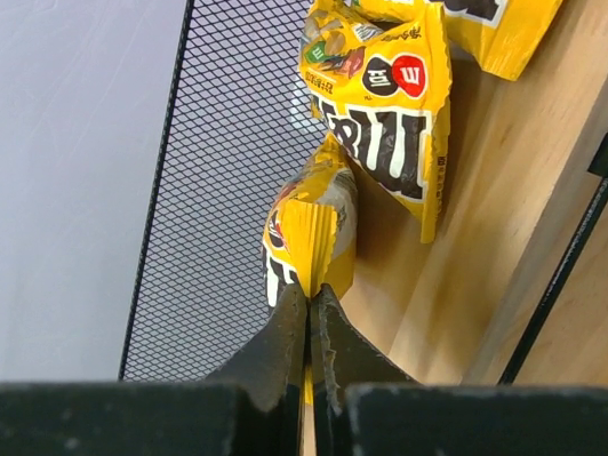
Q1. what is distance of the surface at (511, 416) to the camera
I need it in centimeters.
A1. Close to 3.2 centimeters.

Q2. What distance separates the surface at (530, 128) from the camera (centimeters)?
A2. I'd estimate 12.5 centimeters.

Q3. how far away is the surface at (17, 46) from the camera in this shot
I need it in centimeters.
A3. It's about 50.4 centimeters away.

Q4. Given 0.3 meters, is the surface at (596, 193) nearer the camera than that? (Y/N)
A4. Y

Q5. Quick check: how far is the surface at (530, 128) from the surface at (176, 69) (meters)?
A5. It comes to 0.160 meters.

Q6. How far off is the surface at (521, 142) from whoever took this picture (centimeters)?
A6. Maybe 12.7 centimeters.

